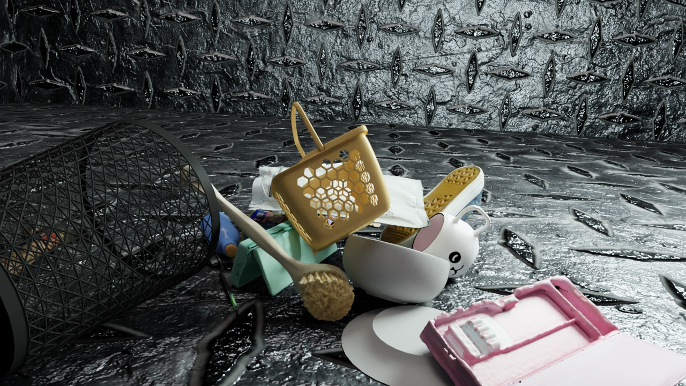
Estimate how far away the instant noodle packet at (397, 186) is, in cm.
77.6
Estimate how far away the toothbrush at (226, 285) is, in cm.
64.9
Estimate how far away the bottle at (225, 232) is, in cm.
76.6
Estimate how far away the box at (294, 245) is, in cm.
70.4
